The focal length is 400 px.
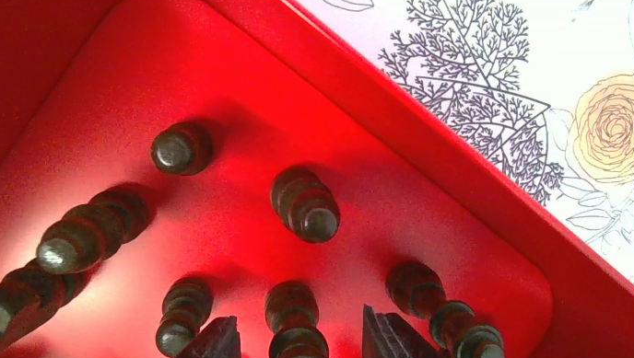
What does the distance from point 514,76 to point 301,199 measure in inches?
3.63

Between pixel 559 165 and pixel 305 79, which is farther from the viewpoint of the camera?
pixel 559 165

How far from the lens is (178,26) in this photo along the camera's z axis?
0.115 metres

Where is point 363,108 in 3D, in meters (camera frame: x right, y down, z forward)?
(0.012, -0.018, 0.101)

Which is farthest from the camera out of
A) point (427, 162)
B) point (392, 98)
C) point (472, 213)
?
point (472, 213)

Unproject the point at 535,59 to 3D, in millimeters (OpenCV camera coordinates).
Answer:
(74, -40, 138)

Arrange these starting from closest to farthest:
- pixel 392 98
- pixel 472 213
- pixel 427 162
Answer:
pixel 392 98
pixel 427 162
pixel 472 213

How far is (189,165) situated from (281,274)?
0.052m

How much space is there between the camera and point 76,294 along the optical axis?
0.115 meters

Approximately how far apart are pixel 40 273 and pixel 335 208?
3.13 inches

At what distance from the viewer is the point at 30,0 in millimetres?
79

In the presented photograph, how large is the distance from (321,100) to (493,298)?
0.094 meters

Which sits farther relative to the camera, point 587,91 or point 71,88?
point 587,91

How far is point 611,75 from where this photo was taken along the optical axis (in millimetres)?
143

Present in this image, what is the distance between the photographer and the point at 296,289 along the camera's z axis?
127mm

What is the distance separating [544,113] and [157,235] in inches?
5.37

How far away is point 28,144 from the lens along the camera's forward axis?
0.112 m

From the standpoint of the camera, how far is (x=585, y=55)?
0.461ft

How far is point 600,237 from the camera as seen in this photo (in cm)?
14.9

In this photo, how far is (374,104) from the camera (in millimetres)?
89

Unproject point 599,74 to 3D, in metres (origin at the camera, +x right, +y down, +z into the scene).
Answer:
(0.098, -0.036, 0.142)

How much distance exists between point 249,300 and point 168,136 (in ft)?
0.205
